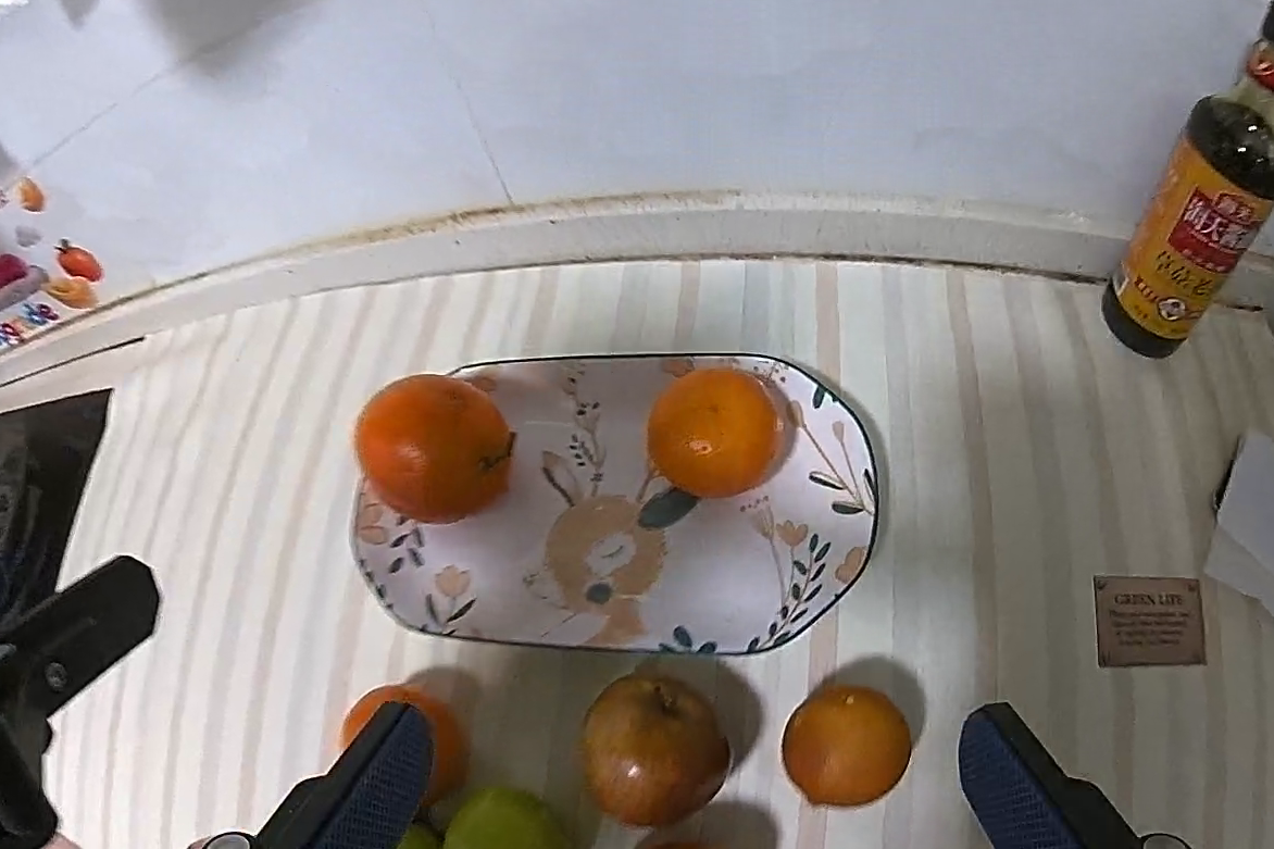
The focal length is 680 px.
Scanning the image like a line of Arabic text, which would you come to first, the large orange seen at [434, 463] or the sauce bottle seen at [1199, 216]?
The sauce bottle
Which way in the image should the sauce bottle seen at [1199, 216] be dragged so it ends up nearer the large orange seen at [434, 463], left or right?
Left
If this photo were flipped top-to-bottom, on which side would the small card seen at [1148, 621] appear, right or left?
Right
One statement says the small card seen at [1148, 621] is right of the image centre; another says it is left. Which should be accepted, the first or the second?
The first
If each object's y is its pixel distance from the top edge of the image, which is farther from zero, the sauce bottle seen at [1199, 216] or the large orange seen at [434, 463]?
The large orange
